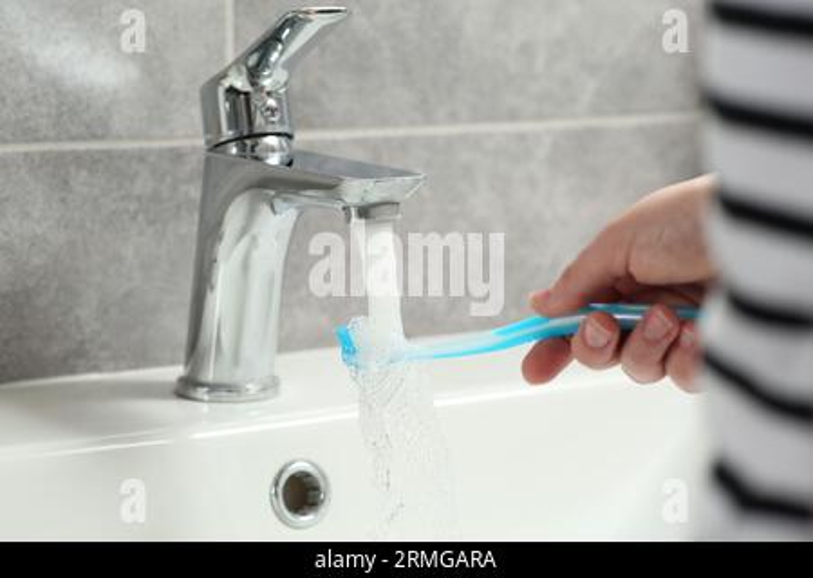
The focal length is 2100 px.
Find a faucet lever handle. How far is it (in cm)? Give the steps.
Location: (262, 80)
Edges: (208, 147), (322, 8)
Size in the image = √((322 − 208)² + (147 − 8)²) = 180 px
True size ≈ 7.5 cm
Distance from the camera = focal length × true size / size in the image = 2100 × 7.5 / 180 = 87.5 cm
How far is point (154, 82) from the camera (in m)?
0.936
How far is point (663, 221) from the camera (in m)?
0.810
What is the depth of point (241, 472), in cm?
88.8
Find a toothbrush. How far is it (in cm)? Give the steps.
Location: (510, 333)
Edges: (344, 358), (694, 307)
Size in the image = √((694 − 344)² + (358 − 307)²) = 354 px
True size ≈ 14.1 cm
Distance from the camera = focal length × true size / size in the image = 2100 × 14.1 / 354 = 83.6 cm
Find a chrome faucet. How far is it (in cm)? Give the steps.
Location: (262, 210)
Edges: (223, 398), (309, 8)
Size in the image = √((309 − 223)² + (398 − 8)²) = 399 px
True size ≈ 17.0 cm
Distance from the camera = focal length × true size / size in the image = 2100 × 17.0 / 399 = 89.5 cm
